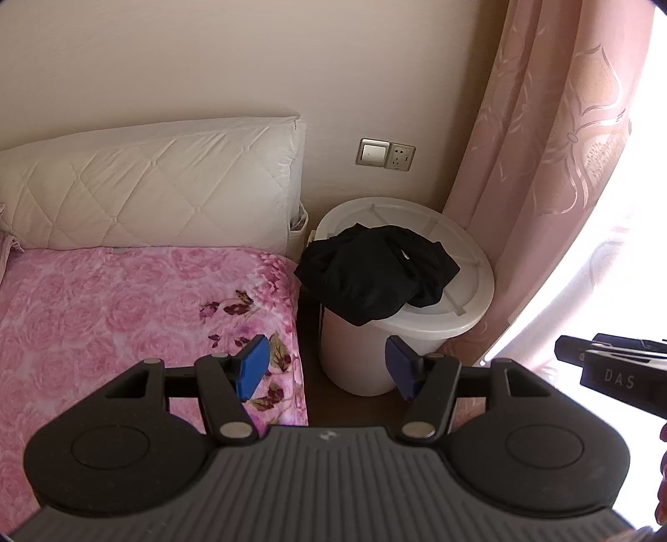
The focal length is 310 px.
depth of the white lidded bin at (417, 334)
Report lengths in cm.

66.0 cm, roughly.

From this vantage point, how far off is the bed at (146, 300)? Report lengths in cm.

It's roughly 58.1 cm from the lens.

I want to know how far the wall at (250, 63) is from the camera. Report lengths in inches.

27.5 in.

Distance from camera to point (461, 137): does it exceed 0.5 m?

yep

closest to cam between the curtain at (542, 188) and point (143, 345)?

Point (143, 345) is nearer the lens.

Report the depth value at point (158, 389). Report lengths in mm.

72 mm or so.

